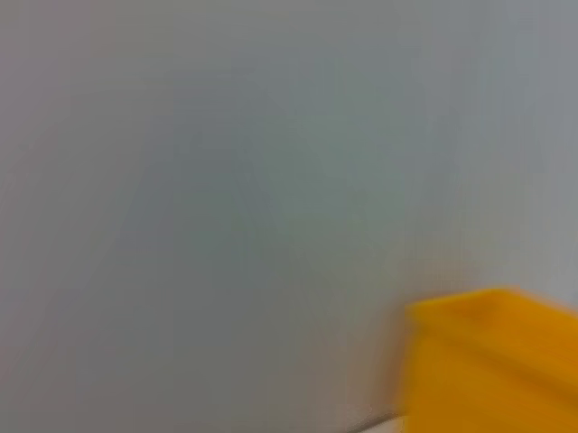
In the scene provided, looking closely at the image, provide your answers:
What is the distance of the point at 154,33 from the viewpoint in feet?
0.935

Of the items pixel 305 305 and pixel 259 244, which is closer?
pixel 259 244

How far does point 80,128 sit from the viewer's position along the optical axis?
0.896 ft

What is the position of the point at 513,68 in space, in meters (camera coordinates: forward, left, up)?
(0.532, -0.221, 0.145)

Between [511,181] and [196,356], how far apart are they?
1.316 feet

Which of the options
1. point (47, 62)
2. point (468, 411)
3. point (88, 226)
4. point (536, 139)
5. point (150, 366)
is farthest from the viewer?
point (536, 139)

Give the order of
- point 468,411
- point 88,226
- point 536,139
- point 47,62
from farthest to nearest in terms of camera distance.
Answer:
point 536,139 > point 468,411 > point 88,226 > point 47,62

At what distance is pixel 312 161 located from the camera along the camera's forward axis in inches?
15.19

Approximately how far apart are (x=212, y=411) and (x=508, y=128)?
395 millimetres

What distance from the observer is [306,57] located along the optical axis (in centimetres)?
35.7

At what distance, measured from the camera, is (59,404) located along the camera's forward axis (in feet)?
1.000

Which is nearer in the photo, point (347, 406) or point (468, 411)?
point (468, 411)

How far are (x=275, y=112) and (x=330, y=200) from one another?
0.293 feet

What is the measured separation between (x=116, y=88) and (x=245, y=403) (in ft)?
0.800

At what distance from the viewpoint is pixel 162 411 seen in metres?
0.354

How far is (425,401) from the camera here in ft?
1.427

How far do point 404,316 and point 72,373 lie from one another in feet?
1.036

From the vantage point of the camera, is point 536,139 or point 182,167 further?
point 536,139

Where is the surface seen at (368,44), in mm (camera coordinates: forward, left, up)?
(391, -60, 124)

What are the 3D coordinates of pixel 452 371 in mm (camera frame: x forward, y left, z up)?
(418, -128, -115)

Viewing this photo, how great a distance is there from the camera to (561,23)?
570 millimetres

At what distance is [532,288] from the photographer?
715mm

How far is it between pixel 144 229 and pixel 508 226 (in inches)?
17.79
